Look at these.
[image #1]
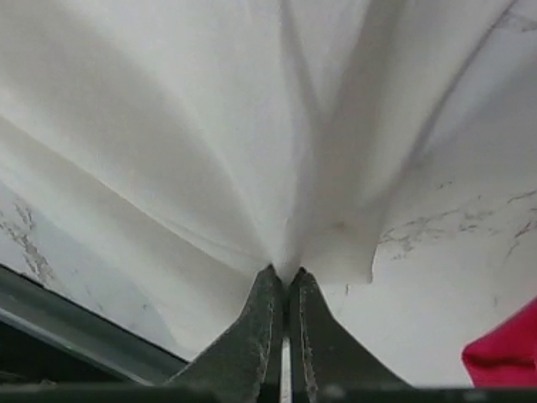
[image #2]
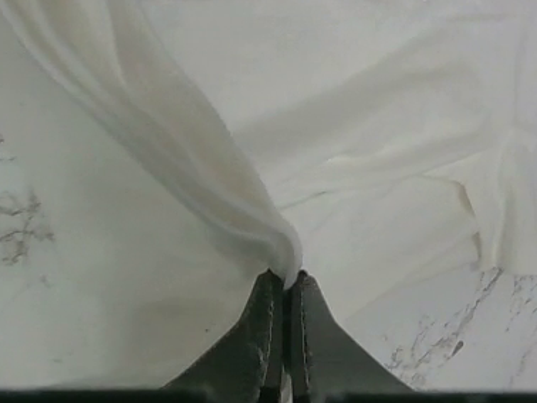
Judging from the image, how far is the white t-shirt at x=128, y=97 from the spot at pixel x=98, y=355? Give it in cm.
13.3

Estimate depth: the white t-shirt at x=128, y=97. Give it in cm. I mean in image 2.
19.8

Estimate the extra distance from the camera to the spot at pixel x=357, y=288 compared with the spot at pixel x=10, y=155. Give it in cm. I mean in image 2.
10.8

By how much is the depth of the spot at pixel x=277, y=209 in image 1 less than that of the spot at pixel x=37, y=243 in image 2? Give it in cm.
7.9

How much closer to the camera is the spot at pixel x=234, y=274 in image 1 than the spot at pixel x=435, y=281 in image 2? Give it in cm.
19.9

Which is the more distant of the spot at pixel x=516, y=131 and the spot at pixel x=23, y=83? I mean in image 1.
spot at pixel x=23, y=83

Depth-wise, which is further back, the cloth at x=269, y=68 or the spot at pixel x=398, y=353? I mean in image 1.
spot at pixel x=398, y=353

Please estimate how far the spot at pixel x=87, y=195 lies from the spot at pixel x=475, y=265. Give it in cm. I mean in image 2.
29.6

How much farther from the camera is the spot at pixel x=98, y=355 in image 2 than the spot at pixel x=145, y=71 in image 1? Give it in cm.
10.7

